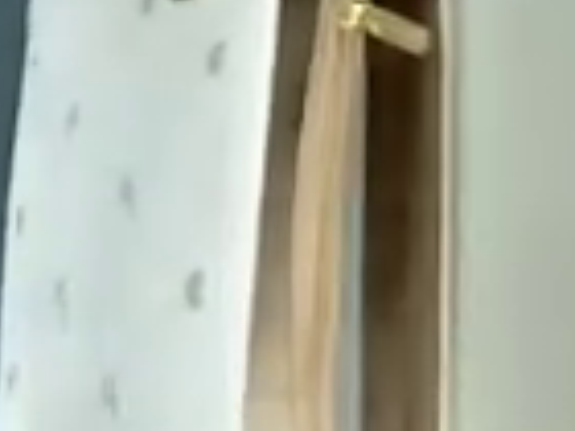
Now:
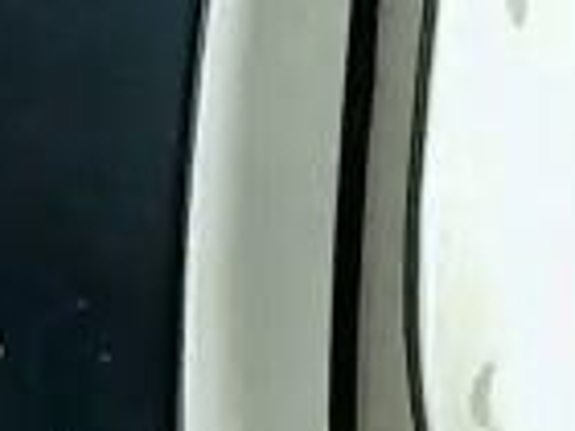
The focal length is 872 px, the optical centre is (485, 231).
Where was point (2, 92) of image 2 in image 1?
out of view
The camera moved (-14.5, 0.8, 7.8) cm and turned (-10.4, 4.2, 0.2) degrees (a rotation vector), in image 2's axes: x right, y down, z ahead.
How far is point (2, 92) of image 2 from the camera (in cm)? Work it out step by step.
Same point in image 1: out of view, so can't triangulate
Depth: about 10.2 cm
